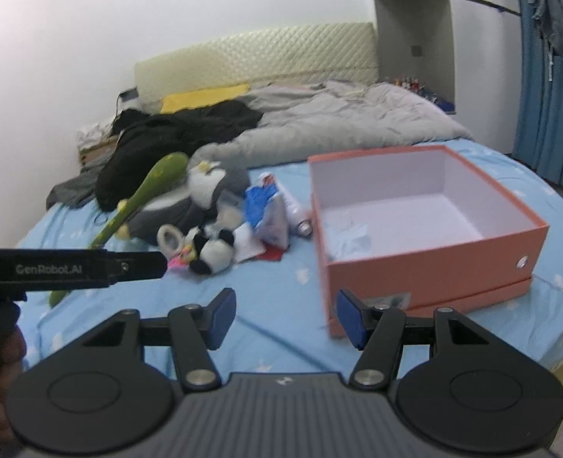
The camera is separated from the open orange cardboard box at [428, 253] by 26.4 cm.
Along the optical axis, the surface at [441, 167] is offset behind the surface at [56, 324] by 15.5 cm.
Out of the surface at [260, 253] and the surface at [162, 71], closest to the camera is the surface at [260, 253].
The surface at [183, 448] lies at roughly 3.6 cm from the camera.
